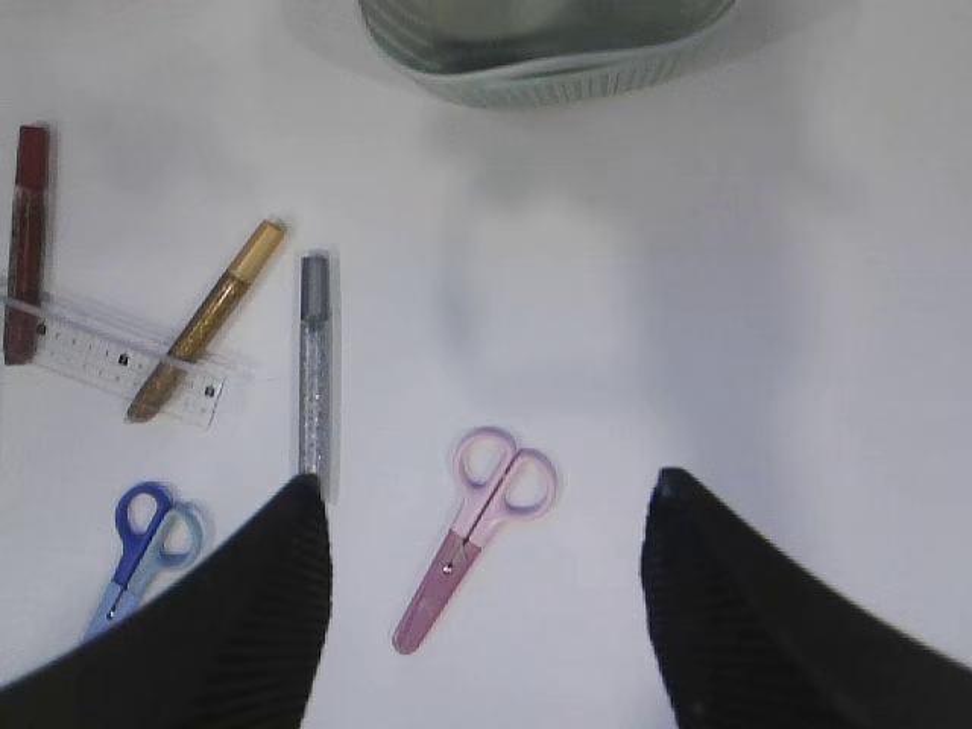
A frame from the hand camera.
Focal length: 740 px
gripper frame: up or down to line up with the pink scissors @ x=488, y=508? In the end effector's frame, the vertical direction toward the pink scissors @ x=488, y=508 is down.
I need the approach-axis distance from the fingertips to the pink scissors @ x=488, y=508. Along the tool axis, the pink scissors @ x=488, y=508 sits beyond the tool tip by 7.8 inches.
